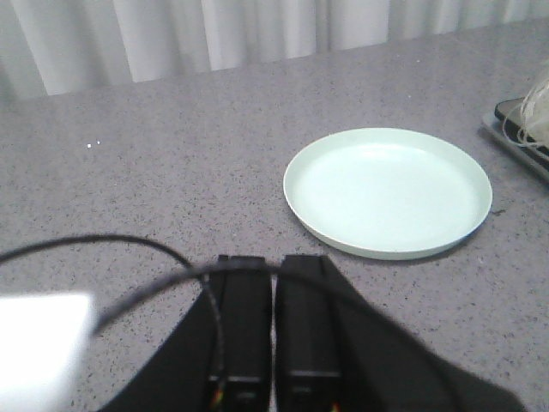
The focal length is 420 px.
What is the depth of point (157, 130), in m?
0.547
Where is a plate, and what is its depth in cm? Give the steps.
Position in the image: (382, 193)
Edges: (285, 193), (491, 193)
Size in pixels = 491 - 285 = 206 px
Real size ≈ 17.8 cm
Depth = focal length × real size / size in pixels = 420 × 17.8 / 206 = 36.3 cm
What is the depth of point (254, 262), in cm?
10.1
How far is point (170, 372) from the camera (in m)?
0.067
